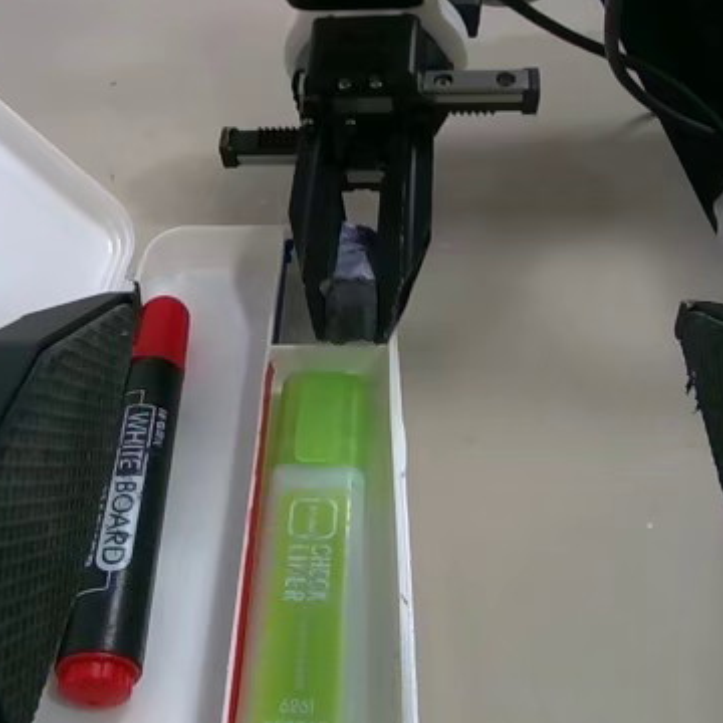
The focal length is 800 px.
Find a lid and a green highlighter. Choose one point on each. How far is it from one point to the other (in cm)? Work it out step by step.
Lid: pixel (324, 422), depth ≈ 21.9 cm
Green highlighter: pixel (306, 637), depth ≈ 17.7 cm
Gap across the image ≈ 4.1 cm
Depth gap = 21.9 - 17.7 = 4.2 cm
Distance = √(gap across the image² + depth gap²) = √(4.1² + 4.2²) = 5.9 cm
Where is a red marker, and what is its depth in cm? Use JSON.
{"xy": [101, 653], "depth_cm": 17.1}
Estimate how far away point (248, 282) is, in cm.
27.3
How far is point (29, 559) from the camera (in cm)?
6.9
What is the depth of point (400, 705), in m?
0.163
